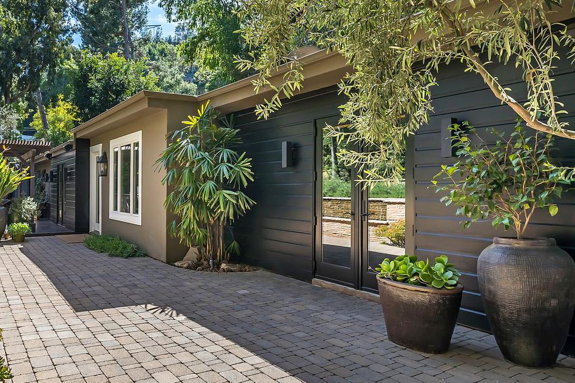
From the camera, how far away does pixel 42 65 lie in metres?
18.9

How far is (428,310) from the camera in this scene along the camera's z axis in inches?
138

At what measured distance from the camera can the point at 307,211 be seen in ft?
20.6

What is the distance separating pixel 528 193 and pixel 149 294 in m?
4.11

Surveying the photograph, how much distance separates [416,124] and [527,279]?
49.3 inches

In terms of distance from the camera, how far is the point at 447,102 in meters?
4.50

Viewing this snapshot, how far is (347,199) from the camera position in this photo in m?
5.65

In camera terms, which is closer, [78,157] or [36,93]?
[78,157]

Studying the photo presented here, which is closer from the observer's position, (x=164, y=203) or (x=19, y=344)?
(x=19, y=344)

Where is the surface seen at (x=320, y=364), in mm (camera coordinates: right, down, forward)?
(232, 1224, 3363)

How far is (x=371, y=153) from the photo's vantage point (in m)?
4.61

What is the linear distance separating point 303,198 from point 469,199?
3.06m

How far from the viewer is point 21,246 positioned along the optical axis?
976cm

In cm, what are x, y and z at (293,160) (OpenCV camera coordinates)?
(8, -43, 651)

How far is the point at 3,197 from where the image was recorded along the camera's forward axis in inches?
399

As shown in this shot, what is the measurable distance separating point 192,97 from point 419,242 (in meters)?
4.55

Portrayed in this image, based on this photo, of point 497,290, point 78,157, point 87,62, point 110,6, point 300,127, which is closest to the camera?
point 497,290

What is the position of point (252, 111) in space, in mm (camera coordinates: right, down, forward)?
(-556, -1255, 7406)

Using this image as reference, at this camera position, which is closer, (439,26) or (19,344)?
(439,26)

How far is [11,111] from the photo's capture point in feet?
81.9

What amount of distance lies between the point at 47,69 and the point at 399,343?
19.8m

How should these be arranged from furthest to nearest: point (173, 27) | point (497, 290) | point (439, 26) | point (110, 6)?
point (173, 27) → point (110, 6) → point (497, 290) → point (439, 26)

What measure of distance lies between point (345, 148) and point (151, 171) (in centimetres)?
402
